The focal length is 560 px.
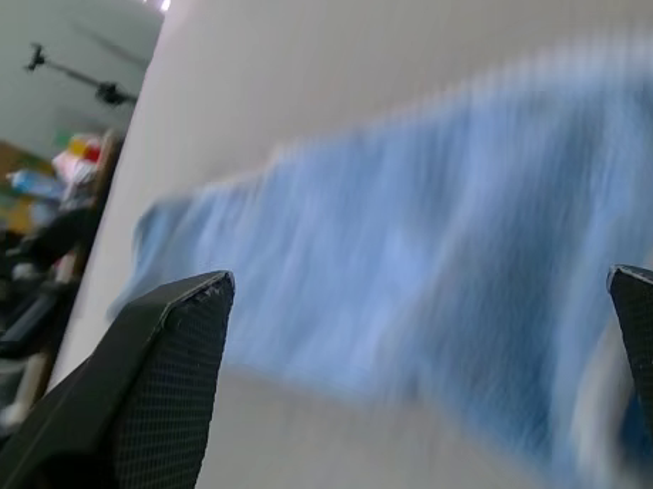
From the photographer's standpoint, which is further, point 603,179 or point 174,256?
point 174,256

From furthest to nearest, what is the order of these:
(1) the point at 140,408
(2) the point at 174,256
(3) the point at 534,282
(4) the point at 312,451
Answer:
(2) the point at 174,256, (4) the point at 312,451, (3) the point at 534,282, (1) the point at 140,408

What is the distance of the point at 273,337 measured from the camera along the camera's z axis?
0.249 m

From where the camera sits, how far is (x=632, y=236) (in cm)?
11.5

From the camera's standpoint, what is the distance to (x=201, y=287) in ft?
0.303

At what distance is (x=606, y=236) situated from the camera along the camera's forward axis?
12.0cm

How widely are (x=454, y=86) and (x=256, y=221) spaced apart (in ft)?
0.437

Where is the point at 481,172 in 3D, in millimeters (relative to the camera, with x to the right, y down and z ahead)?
(45, -21, 160)

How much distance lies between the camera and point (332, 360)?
20.8 cm

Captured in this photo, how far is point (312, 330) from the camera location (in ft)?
0.735

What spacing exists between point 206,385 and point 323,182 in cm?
16.7

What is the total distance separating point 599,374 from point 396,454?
0.081 meters

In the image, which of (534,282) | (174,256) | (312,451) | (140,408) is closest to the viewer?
(140,408)

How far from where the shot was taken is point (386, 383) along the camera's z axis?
0.579ft

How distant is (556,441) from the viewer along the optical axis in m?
0.114

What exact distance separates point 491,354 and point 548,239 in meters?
0.031

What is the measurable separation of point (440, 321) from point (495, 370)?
0.023 meters

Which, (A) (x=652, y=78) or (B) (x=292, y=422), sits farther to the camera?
(B) (x=292, y=422)

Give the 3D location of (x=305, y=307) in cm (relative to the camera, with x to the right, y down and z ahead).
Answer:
(-0.8, 2.6, 23.3)

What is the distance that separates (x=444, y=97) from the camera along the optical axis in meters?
0.209

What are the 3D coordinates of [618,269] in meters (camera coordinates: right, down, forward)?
(0.051, 0.004, 0.094)

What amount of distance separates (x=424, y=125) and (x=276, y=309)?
0.107 metres

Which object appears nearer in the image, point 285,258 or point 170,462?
point 170,462
